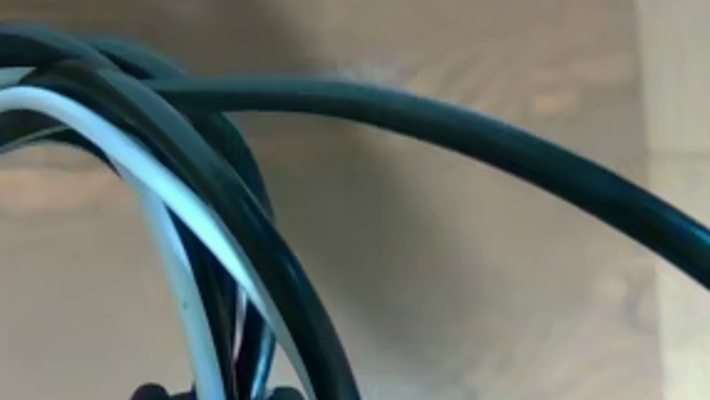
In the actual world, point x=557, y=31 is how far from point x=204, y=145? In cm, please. 66.7 centimeters.
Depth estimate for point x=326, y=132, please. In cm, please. 46.1 centimeters.
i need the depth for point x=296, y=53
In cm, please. 43.8 centimeters.
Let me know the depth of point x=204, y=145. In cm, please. 9.3 centimeters.
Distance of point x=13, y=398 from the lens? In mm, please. 303 millimeters.
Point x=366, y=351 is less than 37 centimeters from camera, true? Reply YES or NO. NO.
